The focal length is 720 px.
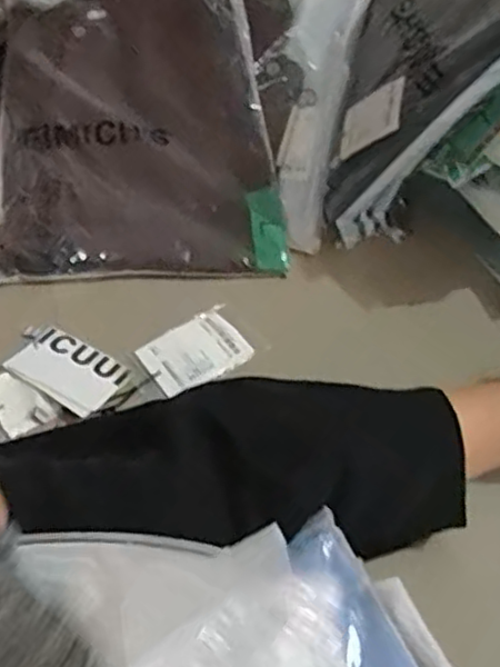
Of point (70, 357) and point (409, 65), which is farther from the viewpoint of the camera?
point (409, 65)

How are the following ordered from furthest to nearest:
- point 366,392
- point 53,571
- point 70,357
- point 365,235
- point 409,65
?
point 365,235, point 409,65, point 70,357, point 366,392, point 53,571

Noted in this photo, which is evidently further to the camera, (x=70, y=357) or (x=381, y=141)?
(x=381, y=141)

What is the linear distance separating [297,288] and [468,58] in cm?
30.3

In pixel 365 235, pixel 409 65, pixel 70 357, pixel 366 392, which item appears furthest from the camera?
pixel 365 235

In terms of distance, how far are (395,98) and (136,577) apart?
1.953 ft

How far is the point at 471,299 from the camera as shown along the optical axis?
815mm

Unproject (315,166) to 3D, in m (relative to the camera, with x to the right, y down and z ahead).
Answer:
(0.081, -0.209, 0.879)

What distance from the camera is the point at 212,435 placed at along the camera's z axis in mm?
537

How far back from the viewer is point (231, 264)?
2.563ft

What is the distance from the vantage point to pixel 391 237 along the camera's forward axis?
87.5cm

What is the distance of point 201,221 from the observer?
81.6 centimetres

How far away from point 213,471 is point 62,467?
102 mm

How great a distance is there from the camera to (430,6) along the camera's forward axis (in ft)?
2.640

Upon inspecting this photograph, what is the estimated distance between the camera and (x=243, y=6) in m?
0.923

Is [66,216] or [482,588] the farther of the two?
[66,216]

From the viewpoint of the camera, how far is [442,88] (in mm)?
731

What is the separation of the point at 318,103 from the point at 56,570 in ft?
2.258

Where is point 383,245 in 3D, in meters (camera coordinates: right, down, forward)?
(0.165, -0.110, 0.879)

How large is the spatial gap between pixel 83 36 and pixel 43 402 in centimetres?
54.4

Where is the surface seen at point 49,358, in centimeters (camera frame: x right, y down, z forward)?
(-19.3, 2.3, 69.4)

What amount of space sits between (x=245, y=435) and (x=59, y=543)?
0.202 meters

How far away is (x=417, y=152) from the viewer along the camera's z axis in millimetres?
743
